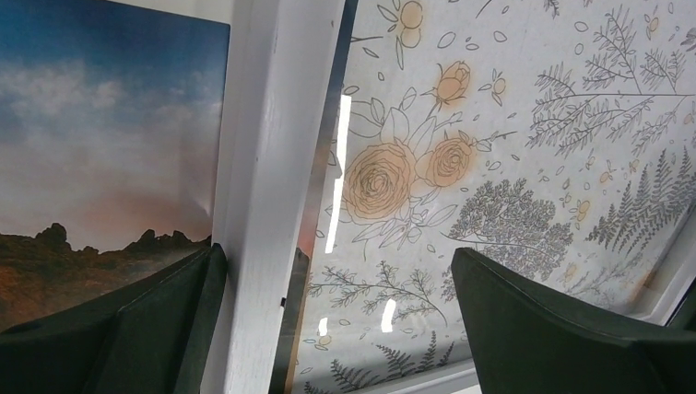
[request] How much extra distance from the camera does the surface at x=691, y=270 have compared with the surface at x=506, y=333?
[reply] About 275 mm.
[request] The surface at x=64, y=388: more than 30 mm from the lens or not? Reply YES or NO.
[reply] YES.
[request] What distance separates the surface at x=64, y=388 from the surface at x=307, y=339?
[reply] About 153 mm.
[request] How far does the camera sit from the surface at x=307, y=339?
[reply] About 206 mm.
